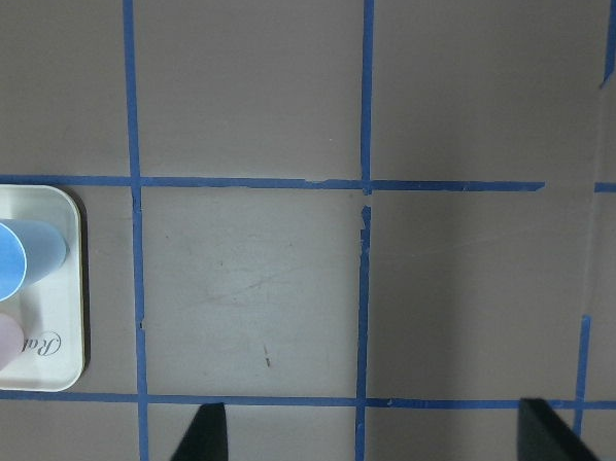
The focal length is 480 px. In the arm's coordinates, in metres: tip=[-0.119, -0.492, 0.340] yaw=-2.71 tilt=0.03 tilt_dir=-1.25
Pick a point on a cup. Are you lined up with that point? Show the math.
Cup: pixel (33, 247)
Going straight down, the gripper lands at: (345, 265)
Gap right in the picture ≈ -0.289 m
Gap up in the picture ≈ 0.032 m
Picture right, in the arm's axes = (cos(yaw), sin(yaw)) = (cos(-2.71), sin(-2.71)) = (-0.908, -0.418)
Picture up, in the arm's axes = (-sin(yaw), cos(yaw)) = (0.418, -0.908)
Move = gap right · picture right + gap up · picture up = -0.289 · (-0.908, -0.418) + 0.032 · (0.418, -0.908) = (0.276, 0.092) m
Goal = tip + move = (-0.119, -0.492) + (0.276, 0.092) = (0.157, -0.400) m
Distance to move = √(0.276² + 0.092²) = 0.291 m
Lined up (within 0.02 m)? 0.291 ≥ 0.02, so no
